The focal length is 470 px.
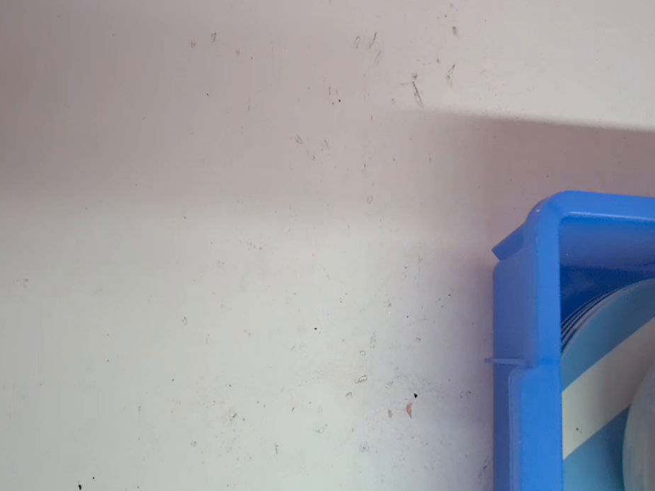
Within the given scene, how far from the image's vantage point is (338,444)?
0.281m

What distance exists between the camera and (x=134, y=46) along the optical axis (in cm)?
33.4

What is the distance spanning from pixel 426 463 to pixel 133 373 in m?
0.184

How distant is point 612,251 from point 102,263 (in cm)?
30.2

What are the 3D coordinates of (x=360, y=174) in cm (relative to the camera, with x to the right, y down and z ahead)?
(2.3, -4.2, 31.7)

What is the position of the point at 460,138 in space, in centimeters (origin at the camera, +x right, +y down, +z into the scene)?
(9.2, -6.7, 32.3)

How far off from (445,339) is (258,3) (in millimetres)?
245

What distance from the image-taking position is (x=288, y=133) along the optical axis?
32.3 cm

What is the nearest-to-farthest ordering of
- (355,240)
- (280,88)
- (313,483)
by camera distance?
(313,483)
(355,240)
(280,88)

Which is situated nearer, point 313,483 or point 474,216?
point 313,483

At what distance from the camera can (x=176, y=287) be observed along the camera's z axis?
0.301 metres

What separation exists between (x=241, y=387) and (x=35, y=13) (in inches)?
10.21

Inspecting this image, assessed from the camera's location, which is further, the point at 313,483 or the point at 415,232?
the point at 415,232

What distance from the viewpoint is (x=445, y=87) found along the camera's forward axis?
0.331 metres

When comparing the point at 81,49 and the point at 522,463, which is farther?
the point at 81,49

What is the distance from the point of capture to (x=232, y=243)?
307 mm

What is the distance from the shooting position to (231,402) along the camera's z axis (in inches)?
11.27

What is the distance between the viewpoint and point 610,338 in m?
0.246

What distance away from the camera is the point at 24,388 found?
0.944 feet

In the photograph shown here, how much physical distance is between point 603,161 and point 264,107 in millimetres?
235

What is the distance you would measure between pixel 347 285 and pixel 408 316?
0.042 meters

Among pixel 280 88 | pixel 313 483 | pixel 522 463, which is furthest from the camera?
pixel 280 88

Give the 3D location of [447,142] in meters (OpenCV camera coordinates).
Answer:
(0.083, -0.064, 0.323)
